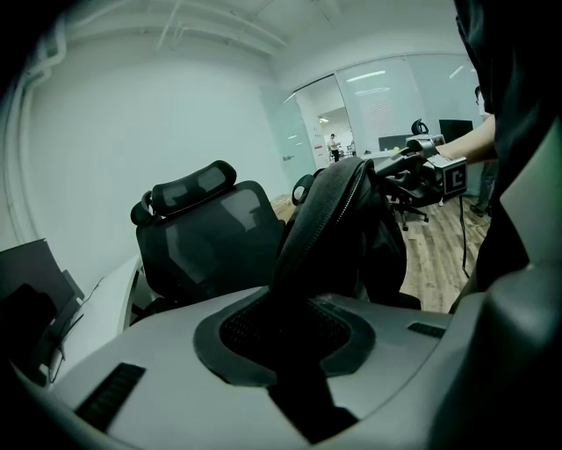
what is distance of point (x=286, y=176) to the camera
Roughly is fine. 239 cm.
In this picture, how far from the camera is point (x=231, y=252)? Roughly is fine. 48 cm.
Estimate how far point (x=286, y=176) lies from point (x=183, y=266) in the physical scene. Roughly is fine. 229 cm.
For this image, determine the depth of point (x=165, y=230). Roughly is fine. 39 cm.
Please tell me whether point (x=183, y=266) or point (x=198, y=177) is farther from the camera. Point (x=198, y=177).
